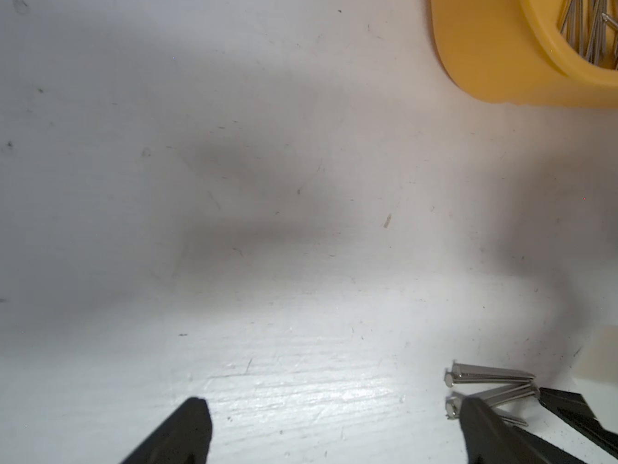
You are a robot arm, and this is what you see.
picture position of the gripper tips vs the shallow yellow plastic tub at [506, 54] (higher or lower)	lower
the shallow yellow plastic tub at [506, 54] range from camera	0.135 meters
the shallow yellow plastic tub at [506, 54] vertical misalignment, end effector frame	up 0.093 meters
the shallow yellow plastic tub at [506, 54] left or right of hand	right
